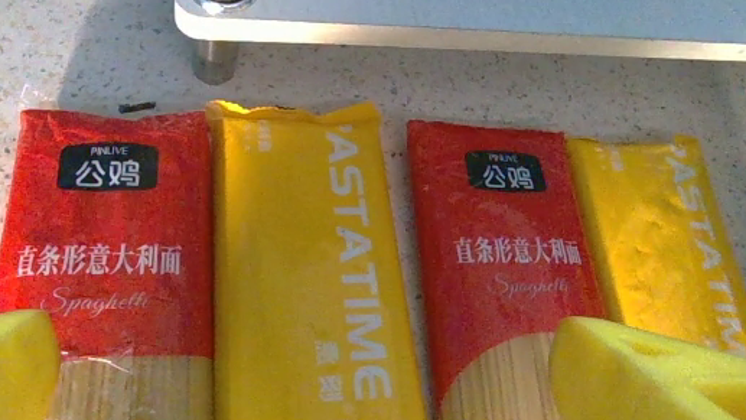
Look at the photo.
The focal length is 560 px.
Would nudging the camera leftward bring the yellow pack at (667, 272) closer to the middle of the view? no
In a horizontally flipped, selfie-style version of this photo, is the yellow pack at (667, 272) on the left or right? left
